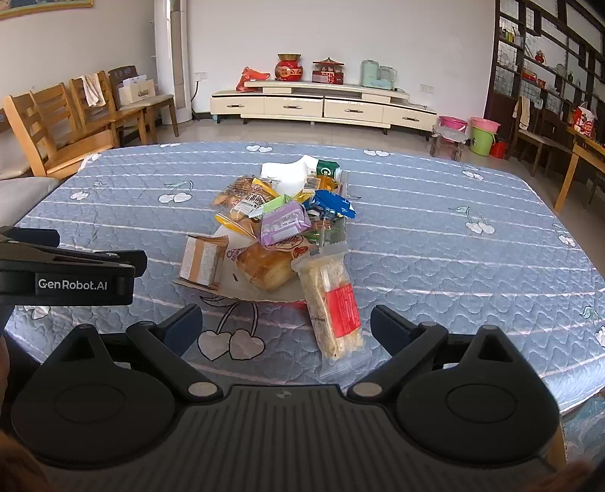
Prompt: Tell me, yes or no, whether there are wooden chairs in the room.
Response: Yes, along the left wall.

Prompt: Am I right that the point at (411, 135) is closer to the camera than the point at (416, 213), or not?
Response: No

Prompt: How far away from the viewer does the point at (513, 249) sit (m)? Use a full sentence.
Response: The point at (513, 249) has a depth from the camera of 0.36 metres.

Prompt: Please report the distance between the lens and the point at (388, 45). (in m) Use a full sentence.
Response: In this image, the depth of the point at (388, 45) is roughly 2.05 metres.

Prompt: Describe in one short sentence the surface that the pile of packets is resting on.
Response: The packets are on a blue-grey quilted cover with white stripes and a heart-shaped cherry pattern.

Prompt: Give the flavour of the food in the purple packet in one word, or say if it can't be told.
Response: Unknown

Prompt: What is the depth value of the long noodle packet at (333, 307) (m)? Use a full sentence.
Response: The long noodle packet at (333, 307) is at a depth of 0.21 metres.

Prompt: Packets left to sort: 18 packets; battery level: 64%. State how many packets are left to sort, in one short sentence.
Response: There are 18 packets left to sort.

